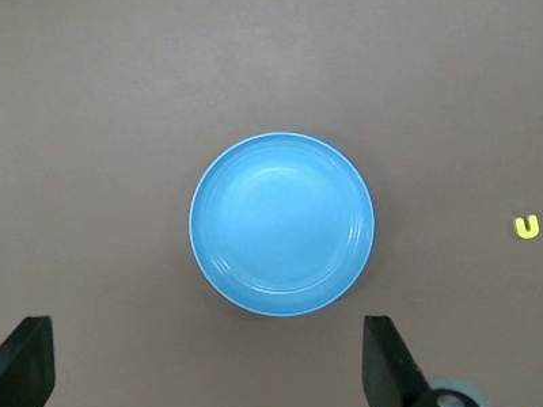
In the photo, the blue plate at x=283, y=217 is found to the right of the gripper.
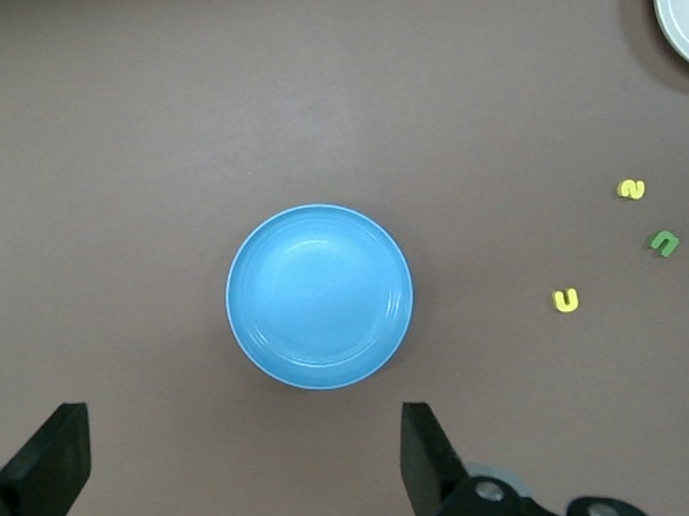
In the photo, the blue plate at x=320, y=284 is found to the right of the gripper.
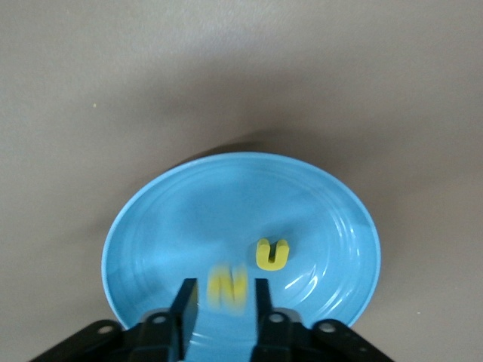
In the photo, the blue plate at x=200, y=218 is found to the left of the gripper.
